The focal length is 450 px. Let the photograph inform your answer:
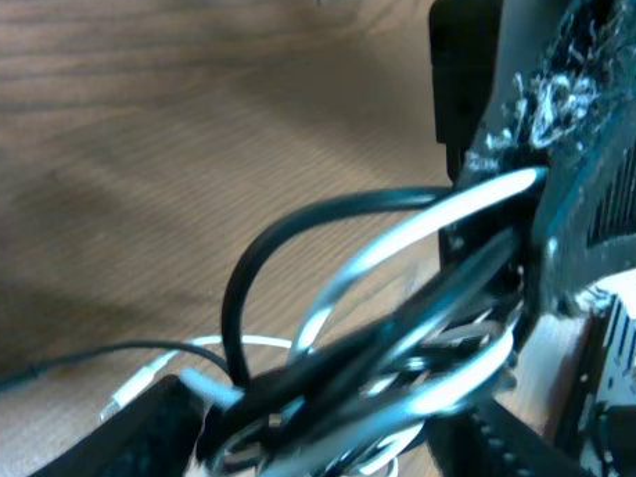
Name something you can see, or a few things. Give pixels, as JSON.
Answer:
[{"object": "white cable", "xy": [408, 233]}]

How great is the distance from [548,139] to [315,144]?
0.261 metres

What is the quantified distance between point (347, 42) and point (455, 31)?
0.929 feet

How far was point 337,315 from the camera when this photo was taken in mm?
287

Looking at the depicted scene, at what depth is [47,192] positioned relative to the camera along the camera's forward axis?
0.206 metres

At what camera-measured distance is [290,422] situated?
7.5cm

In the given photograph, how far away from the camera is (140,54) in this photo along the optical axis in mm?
260

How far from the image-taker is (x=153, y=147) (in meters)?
0.246

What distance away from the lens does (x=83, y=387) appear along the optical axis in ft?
0.626

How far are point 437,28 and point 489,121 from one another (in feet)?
0.225

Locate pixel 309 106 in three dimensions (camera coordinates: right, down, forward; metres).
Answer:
(-0.006, -0.098, 0.335)

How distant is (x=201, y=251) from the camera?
0.245 metres

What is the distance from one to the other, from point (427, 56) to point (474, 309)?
0.458 meters

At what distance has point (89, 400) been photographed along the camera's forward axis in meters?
0.190

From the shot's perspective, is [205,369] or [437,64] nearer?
[437,64]

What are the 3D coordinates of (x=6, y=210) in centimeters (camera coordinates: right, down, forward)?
(-13.6, -1.2, 19.4)

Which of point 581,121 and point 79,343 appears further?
point 79,343

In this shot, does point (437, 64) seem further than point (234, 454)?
Yes
